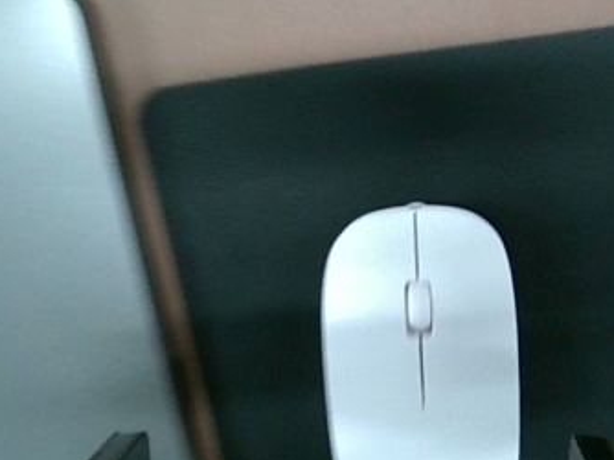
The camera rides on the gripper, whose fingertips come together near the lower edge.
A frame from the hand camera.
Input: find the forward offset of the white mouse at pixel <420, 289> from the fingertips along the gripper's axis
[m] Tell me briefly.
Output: 0.054 m along the approach axis.
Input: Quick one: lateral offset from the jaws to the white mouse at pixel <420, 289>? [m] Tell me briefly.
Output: Roughly 0.014 m right for the white mouse at pixel <420, 289>.
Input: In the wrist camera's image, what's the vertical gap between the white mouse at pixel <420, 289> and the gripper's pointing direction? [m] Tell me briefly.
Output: 0.025 m up.
